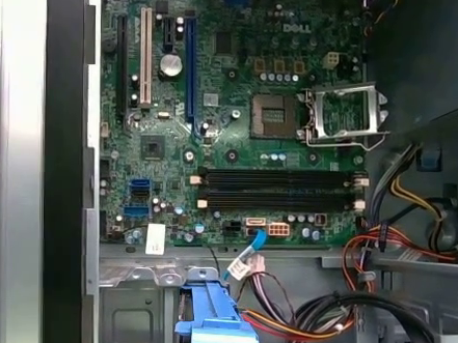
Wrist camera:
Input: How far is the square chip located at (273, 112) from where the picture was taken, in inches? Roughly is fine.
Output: Looks like 15 inches.
